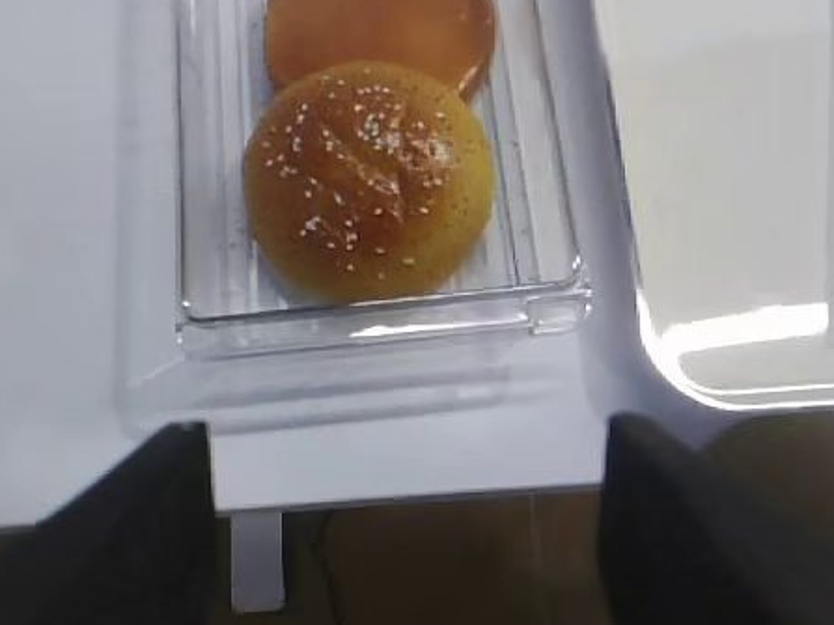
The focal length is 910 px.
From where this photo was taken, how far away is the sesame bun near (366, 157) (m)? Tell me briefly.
The camera is separated from the sesame bun near (366, 157) by 0.315 m.
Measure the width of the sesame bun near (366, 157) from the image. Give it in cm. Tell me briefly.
The breadth of the sesame bun near (366, 157) is about 8.9 cm.
